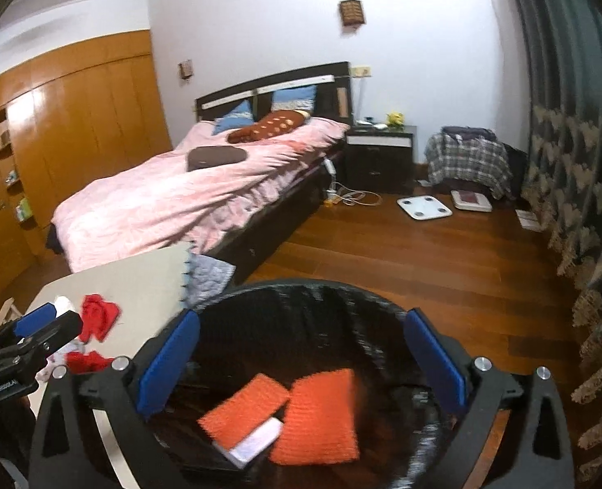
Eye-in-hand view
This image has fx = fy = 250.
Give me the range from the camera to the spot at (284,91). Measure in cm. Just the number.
195.7
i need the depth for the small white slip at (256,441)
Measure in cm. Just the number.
26.9
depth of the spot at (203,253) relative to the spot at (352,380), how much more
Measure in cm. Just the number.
63.8
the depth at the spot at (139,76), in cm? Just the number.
241.5
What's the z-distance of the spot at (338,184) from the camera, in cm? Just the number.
183.6
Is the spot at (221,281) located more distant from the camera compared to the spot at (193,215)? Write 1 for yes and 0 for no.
0
